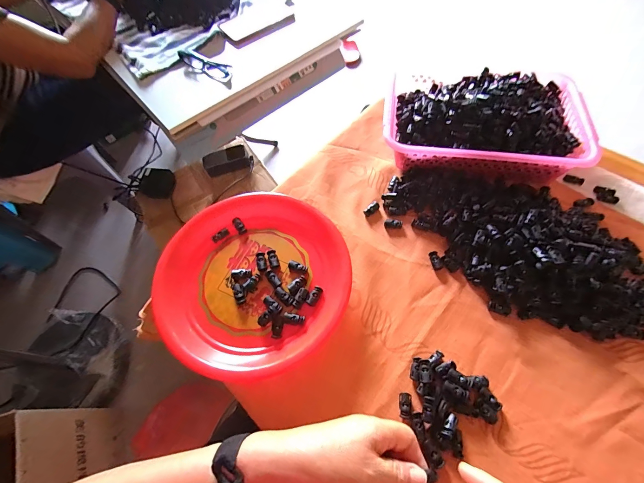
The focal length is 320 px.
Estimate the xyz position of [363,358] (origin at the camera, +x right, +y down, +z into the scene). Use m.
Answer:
(0.053, 0.148, 0.401)

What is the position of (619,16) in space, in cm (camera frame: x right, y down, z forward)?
(174.3, -131.8, 185.8)

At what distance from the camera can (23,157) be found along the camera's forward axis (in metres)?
0.83

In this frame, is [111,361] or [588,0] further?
[588,0]

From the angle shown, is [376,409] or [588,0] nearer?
[376,409]

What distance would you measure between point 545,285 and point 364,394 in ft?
0.89

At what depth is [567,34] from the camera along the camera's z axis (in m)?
2.01

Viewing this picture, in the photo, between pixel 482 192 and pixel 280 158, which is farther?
pixel 280 158

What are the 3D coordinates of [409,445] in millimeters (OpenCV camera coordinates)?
(81, 189, 294)

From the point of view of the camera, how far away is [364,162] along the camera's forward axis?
1.828 ft

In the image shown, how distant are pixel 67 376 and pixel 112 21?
2.996 feet

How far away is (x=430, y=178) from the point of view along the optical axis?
1.666 ft

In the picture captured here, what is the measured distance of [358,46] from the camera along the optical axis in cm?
149.9

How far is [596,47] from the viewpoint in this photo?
1.99 metres

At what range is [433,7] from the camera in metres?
1.74

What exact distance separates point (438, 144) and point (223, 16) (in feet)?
2.05

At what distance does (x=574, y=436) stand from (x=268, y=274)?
40.3 centimetres

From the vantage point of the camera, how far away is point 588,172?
0.51 m

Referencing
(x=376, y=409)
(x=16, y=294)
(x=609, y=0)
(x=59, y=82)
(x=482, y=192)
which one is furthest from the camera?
(x=609, y=0)

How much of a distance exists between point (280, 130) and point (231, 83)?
59.1 cm

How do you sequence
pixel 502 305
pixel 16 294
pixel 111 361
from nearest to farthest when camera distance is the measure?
pixel 502 305 < pixel 111 361 < pixel 16 294

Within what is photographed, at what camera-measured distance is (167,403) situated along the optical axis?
78.5 centimetres

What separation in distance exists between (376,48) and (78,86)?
49.34 inches
